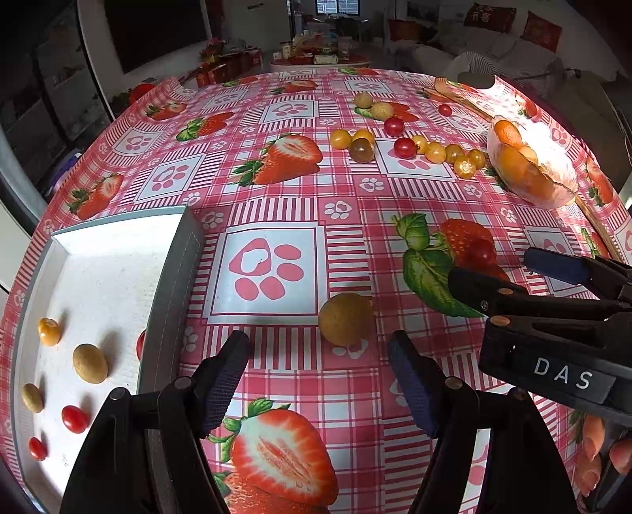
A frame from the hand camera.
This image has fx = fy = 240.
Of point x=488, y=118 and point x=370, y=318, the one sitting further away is point x=488, y=118.
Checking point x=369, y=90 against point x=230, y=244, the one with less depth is point x=230, y=244.
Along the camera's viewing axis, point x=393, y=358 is 10.7 cm out.
